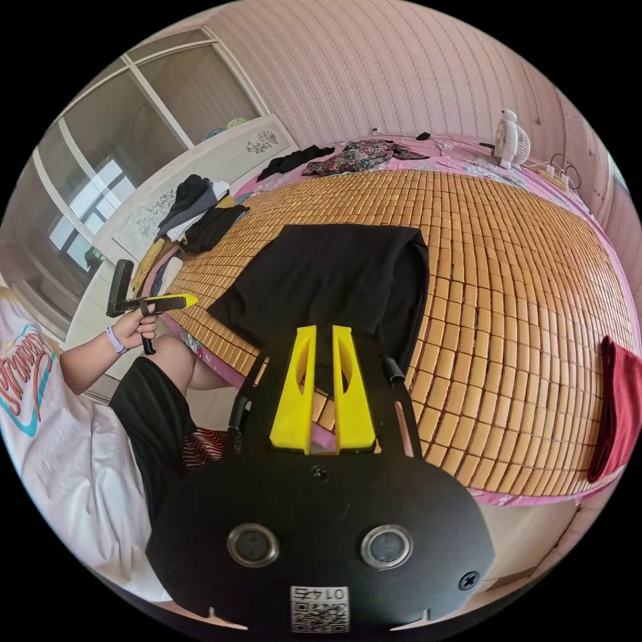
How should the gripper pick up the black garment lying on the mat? Pinch a single edge or corner of the fabric gently and lift it slowly so it doesn't snag or bunch up.
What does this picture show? It shows a fisheye view of a black and yellow gripper over a bed with clothes on it, with a person sitting or standing at the left.
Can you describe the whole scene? A bed covered with a tan tiled mat fills much of the view, with a black garment spread near the gripper and other clothes piled toward the far edge. A person in a white printed top is on the left, holding a black and yellow hand-held tool. A white fan stands at the back near a pink wall.
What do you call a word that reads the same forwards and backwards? It is called a palindrome, such as "level".
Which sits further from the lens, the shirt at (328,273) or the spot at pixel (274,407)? The shirt at (328,273)
